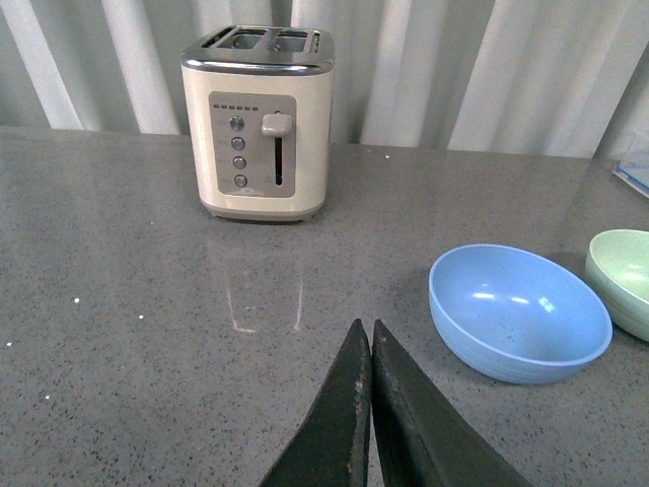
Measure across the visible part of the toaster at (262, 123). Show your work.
Physical size ≈ 14.2 cm
Edges: (188, 119), (329, 127)
Size in pixels = √((329 − 188)² + (127 − 119)²) = 141 px
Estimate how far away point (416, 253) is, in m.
0.445
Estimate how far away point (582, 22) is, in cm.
59.9
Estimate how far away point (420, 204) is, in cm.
54.0
